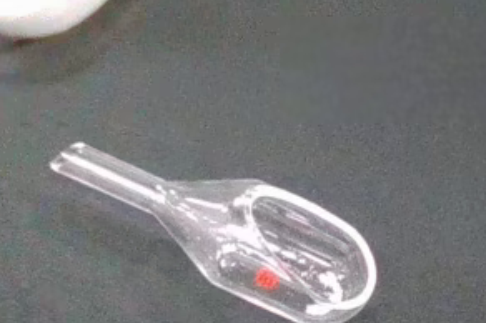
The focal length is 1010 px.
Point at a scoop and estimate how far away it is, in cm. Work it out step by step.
Position in the image: (253, 243)
Edge pixels: (63, 149), (372, 296)
Apparent size = sqrt((372 - 63)^2 + (296 - 149)^2) = 342 px
Real size ≈ 11.0 cm
Distance from the camera = focal length * real size / apparent size = 1010 * 11.0 / 342 = 32.5 cm
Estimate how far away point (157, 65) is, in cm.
37.8
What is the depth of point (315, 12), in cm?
42.1
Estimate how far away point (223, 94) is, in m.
0.379
